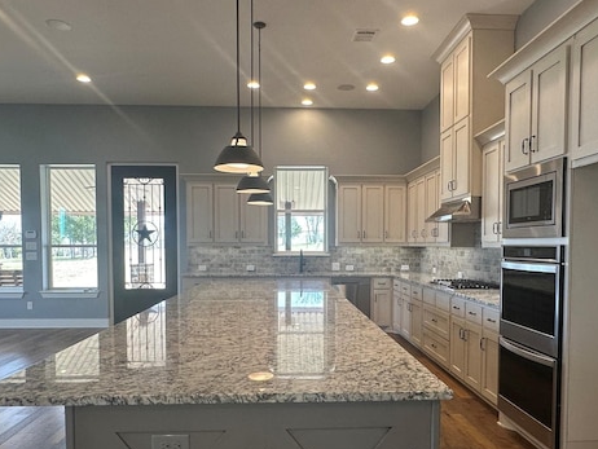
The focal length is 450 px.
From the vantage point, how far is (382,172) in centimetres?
707

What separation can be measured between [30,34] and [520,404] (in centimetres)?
547

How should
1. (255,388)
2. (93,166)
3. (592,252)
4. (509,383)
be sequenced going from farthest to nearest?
(93,166)
(509,383)
(592,252)
(255,388)

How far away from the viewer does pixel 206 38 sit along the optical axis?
466 centimetres

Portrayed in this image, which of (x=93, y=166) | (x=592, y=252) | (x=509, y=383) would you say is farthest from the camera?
(x=93, y=166)

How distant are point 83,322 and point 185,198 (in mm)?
2517

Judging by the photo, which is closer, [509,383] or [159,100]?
[509,383]

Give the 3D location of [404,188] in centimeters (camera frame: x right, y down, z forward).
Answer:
(158, -53, 670)

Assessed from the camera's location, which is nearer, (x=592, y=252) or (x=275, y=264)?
(x=592, y=252)

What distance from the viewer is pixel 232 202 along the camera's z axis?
6568 millimetres

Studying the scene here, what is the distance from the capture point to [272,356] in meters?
1.62

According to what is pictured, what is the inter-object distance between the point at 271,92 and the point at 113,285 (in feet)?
12.4

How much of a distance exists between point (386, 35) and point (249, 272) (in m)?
3.81

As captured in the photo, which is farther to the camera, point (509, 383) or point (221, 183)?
point (221, 183)

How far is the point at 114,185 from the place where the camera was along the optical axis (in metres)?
7.02

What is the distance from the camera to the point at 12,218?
23.2ft

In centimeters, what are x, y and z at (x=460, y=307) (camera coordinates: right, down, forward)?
(147, 76, 399)

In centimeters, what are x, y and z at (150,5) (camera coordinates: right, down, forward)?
(-129, -189, 405)

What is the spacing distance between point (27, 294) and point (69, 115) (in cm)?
281

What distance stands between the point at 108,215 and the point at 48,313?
178 centimetres

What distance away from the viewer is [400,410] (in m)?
1.28

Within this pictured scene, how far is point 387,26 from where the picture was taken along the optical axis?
4361mm

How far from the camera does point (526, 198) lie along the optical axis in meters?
2.92
